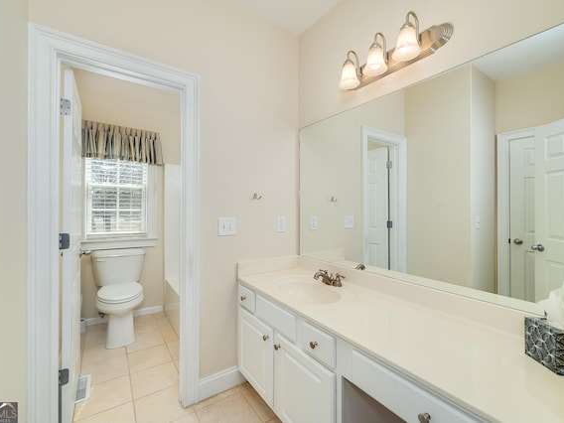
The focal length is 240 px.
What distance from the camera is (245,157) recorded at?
1.78 meters

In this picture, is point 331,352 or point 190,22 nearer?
point 331,352

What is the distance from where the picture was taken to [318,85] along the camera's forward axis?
1.92 meters

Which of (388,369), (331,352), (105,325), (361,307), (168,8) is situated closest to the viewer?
(388,369)

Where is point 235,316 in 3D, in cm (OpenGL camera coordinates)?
(-34, -76, -174)

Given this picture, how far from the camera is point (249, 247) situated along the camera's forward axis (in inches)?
70.9

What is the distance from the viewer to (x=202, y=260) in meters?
1.60

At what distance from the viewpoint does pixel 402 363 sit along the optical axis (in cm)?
77

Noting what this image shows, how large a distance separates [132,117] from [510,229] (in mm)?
3382

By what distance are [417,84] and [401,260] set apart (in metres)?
0.97

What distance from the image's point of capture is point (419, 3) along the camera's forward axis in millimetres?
1287

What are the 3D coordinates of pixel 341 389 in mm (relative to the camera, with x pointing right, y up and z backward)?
(232, -712, -982)

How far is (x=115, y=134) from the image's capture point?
2.67 meters

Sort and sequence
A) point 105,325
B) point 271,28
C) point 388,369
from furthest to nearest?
point 105,325 → point 271,28 → point 388,369

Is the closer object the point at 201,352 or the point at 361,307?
the point at 361,307

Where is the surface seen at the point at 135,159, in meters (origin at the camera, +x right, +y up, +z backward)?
(-1.72, 0.61, -2.78)

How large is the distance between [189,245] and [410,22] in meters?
1.78

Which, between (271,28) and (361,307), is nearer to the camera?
(361,307)

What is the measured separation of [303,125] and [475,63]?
1147 millimetres

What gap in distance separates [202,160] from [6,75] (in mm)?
892

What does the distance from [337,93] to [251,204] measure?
101 cm

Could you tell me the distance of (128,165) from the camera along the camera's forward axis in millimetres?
2894

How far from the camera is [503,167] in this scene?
1.10 meters
